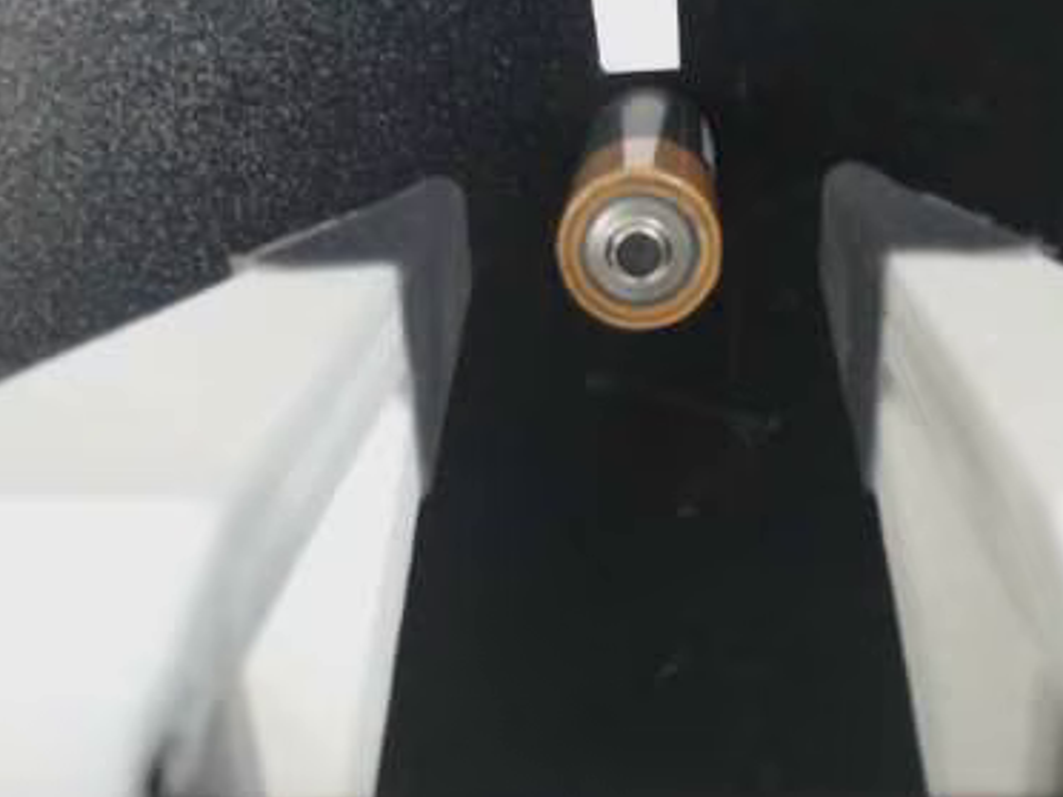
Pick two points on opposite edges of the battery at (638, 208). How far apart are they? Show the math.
Real size ≈ 1.3 cm
Opposite edges: (564, 208), (715, 208)
Size in the image = 715 − 564 = 151 px
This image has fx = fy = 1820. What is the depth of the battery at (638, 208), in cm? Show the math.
Depth = focal length × real size ÷ size in the image = 1820 × 1.3 ÷ 151 = 15.7 cm
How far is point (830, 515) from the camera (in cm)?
21.0
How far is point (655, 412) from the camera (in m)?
0.208
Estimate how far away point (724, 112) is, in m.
0.199
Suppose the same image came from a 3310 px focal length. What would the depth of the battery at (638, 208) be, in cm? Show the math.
Depth = focal length × real size ÷ size in the image = 3310 × 1.3 ÷ 151 = 28.5 cm
